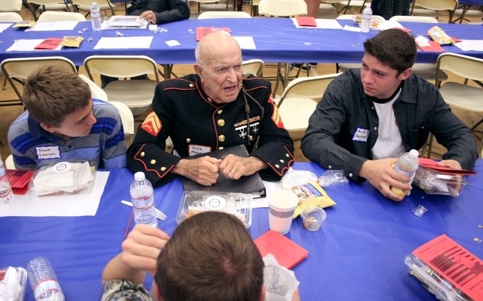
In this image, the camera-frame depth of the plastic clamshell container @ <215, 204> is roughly 142 centimeters.
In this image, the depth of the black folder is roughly 154 centimeters.
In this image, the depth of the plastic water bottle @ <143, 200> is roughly 132 centimeters.
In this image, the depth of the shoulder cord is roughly 176 centimeters.
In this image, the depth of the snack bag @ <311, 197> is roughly 146 centimeters.
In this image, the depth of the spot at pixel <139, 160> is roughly 161 centimeters.
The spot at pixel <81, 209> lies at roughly 141 centimeters from the camera.
